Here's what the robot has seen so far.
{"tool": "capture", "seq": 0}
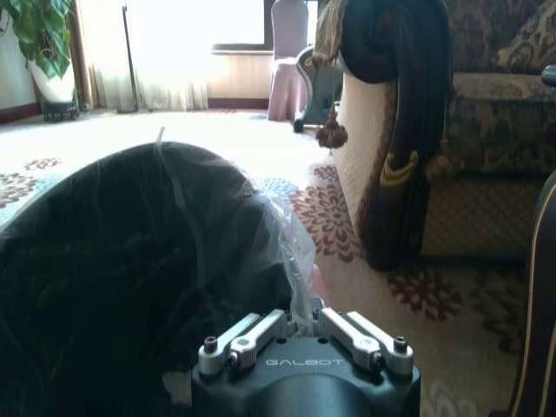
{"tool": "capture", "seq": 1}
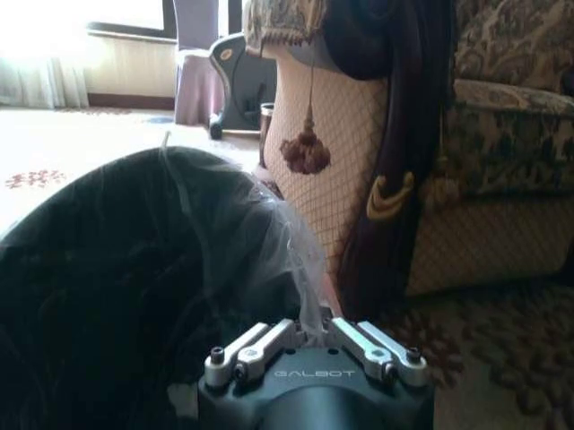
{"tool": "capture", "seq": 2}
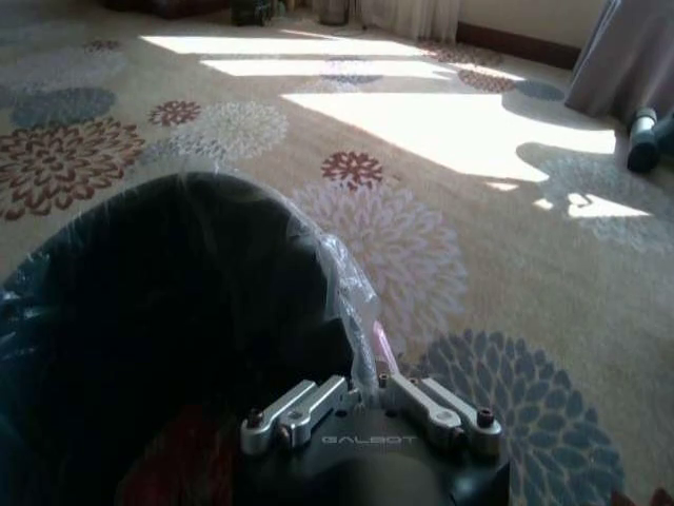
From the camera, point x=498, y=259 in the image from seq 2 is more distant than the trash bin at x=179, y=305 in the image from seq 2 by 27.3 in.
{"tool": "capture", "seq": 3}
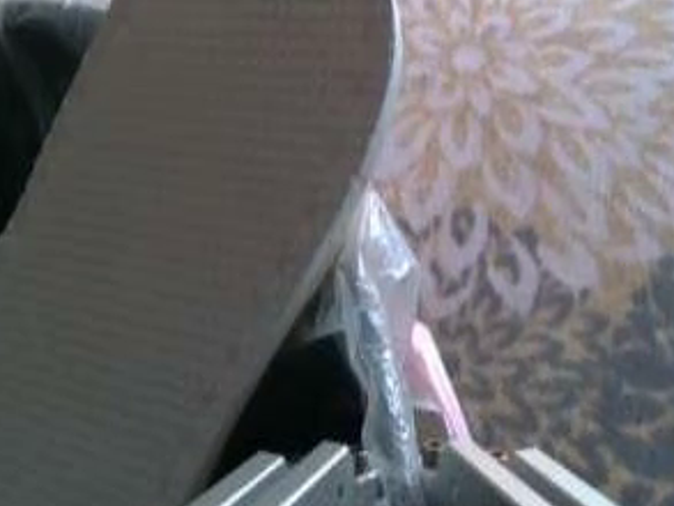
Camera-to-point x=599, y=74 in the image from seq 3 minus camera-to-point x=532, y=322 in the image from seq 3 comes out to 6.6 in.
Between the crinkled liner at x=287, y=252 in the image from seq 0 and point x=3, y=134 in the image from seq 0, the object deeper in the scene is point x=3, y=134 in the image from seq 0.
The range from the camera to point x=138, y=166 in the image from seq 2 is 45.0 in.
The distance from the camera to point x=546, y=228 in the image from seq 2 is 39.6 in.
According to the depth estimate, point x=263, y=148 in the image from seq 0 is 80.7 in from the camera.
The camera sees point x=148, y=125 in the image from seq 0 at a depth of 103.3 in.
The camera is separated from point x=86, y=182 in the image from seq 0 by 8.1 in.
